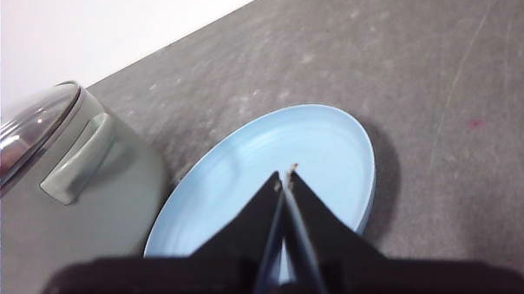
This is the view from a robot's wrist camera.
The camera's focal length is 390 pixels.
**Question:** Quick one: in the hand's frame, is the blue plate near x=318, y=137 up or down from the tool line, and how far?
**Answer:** Down: 7.5 cm

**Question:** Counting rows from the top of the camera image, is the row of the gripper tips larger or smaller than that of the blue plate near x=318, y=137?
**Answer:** Larger

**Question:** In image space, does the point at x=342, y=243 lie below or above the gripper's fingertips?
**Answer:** Below

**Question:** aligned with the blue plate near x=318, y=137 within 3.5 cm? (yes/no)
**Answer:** No

